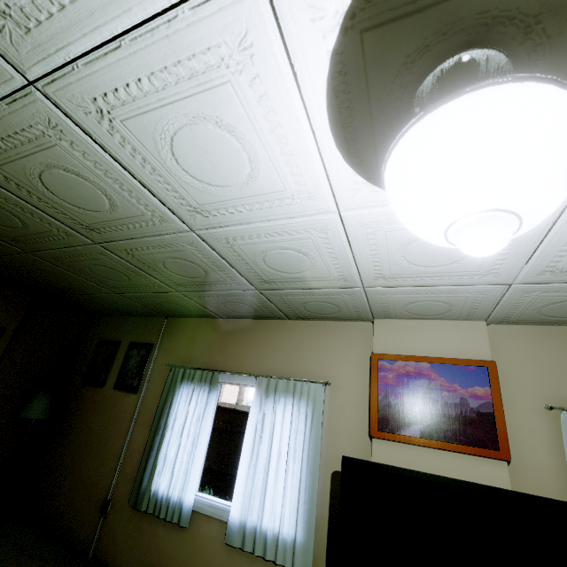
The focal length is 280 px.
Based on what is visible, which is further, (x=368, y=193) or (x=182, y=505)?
(x=182, y=505)

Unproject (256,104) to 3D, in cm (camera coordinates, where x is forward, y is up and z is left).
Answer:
(106, 67, 10)

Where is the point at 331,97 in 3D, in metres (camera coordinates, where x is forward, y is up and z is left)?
(0.99, 0.65, -0.17)

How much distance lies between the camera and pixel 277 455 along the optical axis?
2850mm

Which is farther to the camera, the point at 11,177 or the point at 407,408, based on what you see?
the point at 407,408

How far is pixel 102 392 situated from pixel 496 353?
16.2ft

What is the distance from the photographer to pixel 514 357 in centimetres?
253

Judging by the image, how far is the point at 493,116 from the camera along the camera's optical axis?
60cm

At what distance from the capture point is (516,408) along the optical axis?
7.81ft

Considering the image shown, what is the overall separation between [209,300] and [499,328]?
9.69 ft

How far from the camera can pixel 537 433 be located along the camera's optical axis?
227cm

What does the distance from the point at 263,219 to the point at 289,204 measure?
22cm

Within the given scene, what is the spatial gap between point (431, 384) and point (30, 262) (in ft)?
13.6

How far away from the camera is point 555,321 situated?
243 cm

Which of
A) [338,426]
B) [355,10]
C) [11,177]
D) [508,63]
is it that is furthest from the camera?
[338,426]

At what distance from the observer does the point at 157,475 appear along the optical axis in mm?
3227

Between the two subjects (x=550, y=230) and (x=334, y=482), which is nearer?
(x=550, y=230)

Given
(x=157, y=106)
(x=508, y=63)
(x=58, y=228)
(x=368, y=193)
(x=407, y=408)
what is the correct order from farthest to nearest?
(x=407, y=408) > (x=58, y=228) > (x=368, y=193) > (x=157, y=106) > (x=508, y=63)

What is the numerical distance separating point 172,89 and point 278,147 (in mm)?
445

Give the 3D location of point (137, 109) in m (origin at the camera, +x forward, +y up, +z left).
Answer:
(1.14, 0.70, 0.59)

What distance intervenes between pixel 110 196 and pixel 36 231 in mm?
1109

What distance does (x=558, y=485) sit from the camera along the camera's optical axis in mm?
2109

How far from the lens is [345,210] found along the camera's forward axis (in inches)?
59.8
